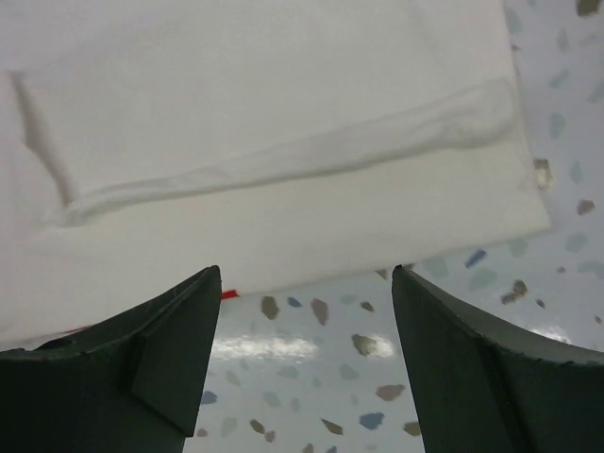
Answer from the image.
range to the spot at (577, 303) (millimeters) = 240
depth reading for the spot at (468, 258) (millimeters) = 256
the spot at (364, 137) z distance from camera (millimeters) = 272
